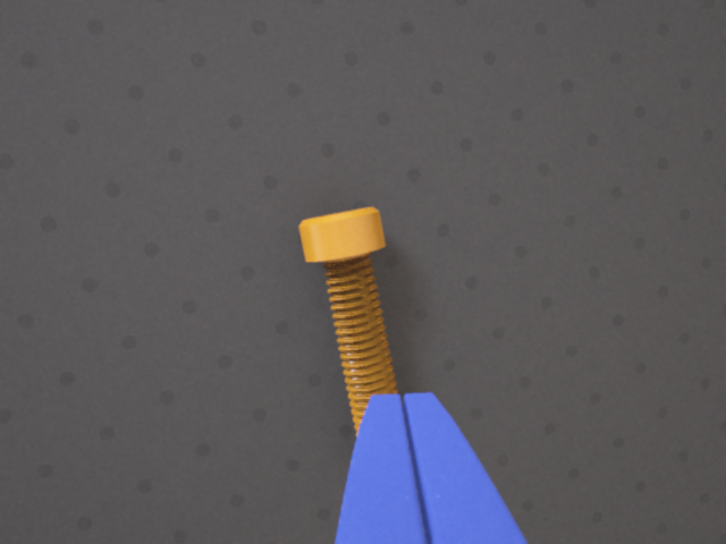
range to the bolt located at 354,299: 20 cm
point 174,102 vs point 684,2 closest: point 174,102
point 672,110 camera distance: 24 cm
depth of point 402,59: 22 cm
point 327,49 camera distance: 21 cm
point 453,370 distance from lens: 24 cm
